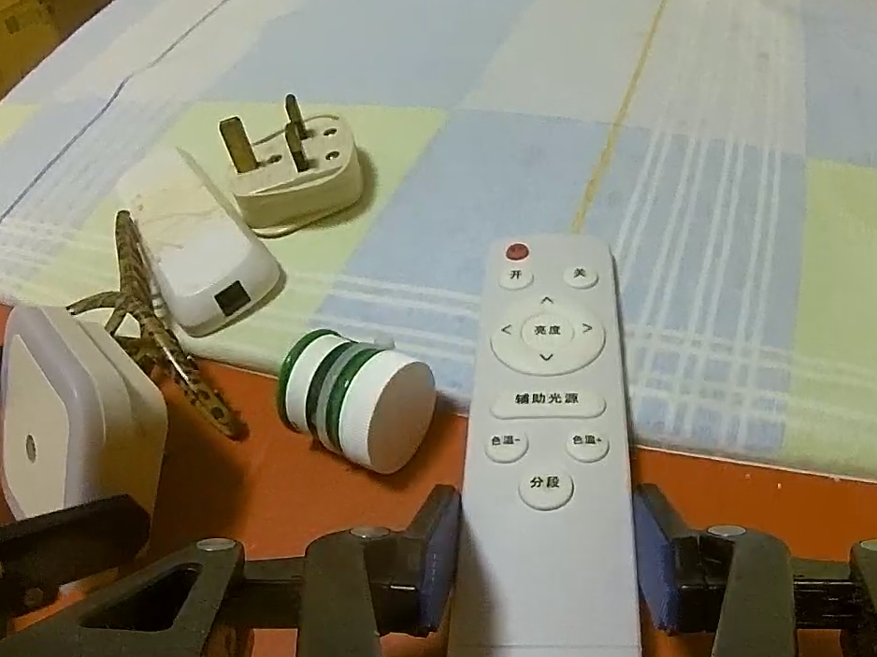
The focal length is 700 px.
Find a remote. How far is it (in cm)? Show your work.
Pixel: (547, 436)
Edges: (465, 464), (629, 464)
Size in pixels = 629 - 465 = 164 px
Physical size ≈ 3.5 cm
Depth = focal length × physical size / size in pixels = 700 × 3.5 / 164 = 14.9 cm
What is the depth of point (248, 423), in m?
0.20
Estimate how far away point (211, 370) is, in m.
0.21
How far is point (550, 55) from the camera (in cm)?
31.2
